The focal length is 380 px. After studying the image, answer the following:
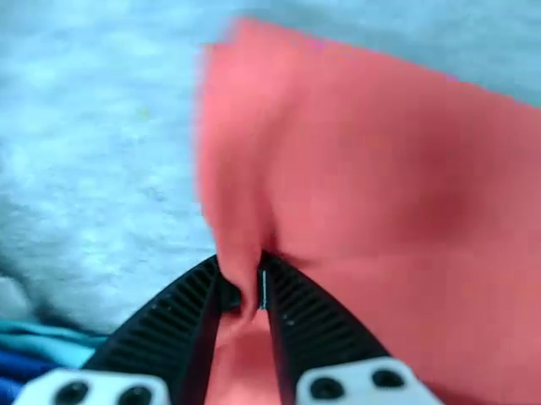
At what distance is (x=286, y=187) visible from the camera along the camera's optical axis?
11.5cm

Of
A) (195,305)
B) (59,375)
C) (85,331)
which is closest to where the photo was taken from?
(59,375)

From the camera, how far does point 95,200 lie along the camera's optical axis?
120 mm

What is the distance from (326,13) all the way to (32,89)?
0.08m

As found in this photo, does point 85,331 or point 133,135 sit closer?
point 133,135

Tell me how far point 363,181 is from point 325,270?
0.110 feet

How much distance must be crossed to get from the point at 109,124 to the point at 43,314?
3.14 inches

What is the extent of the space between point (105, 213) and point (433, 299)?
0.11m

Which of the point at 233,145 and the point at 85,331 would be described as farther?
the point at 85,331

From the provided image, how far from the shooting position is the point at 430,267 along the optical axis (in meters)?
0.13

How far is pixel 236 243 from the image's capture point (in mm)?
118

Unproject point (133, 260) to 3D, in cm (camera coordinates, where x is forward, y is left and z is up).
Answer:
(13.1, 4.3, -2.1)

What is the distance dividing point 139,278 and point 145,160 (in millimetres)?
45

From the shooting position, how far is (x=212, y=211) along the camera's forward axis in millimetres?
114

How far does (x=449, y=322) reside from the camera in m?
0.13

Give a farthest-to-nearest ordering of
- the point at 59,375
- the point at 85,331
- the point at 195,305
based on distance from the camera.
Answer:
1. the point at 85,331
2. the point at 195,305
3. the point at 59,375

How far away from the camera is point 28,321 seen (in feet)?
0.45

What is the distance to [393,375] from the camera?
0.08m

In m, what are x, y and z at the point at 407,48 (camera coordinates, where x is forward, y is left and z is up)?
(0.100, -0.038, 0.039)

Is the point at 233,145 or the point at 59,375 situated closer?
the point at 59,375

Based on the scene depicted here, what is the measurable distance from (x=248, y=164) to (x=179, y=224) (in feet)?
0.11

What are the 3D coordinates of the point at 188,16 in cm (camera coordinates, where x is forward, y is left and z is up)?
(9.7, 1.8, 4.5)

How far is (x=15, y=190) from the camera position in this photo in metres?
0.12
